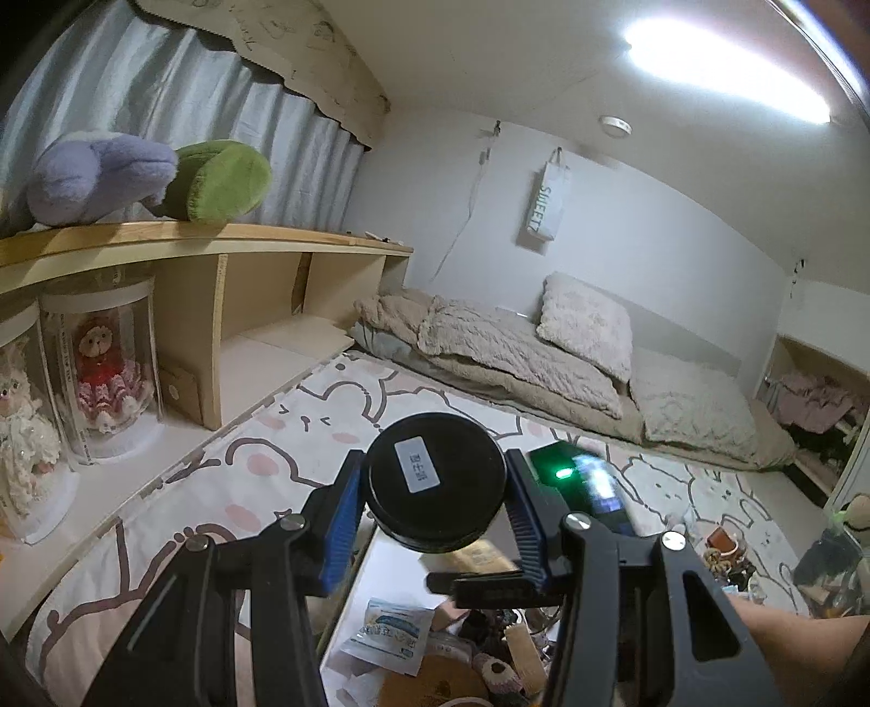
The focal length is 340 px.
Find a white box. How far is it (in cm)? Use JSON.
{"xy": [370, 588], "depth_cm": 30.1}
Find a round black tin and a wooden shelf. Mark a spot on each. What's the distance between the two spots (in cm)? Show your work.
Round black tin: at (436, 481), depth ≈ 10.5 cm
Wooden shelf: at (218, 255), depth ≈ 31.5 cm
Gap across the image ≈ 30.4 cm
Depth gap = 31.5 − 10.5 = 21.0 cm
Straight-line distance = √(gap across the image² + depth gap²) = √(30.4² + 21.0²) = 36.9 cm
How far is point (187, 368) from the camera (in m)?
0.36
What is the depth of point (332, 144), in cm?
89.6
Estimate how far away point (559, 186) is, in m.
1.02
